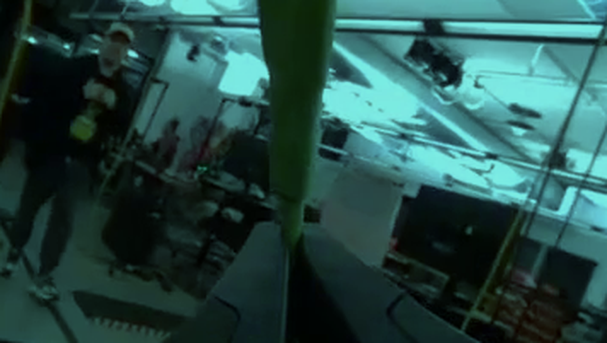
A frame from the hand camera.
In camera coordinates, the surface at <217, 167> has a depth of 16 feet.
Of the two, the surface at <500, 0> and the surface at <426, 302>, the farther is the surface at <500, 0>.
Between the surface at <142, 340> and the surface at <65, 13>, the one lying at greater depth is the surface at <65, 13>.
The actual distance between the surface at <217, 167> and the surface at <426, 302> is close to 8 feet.
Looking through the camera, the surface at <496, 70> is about 17 feet away.
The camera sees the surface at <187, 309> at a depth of 13 feet.
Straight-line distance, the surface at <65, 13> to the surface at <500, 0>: 12 feet.
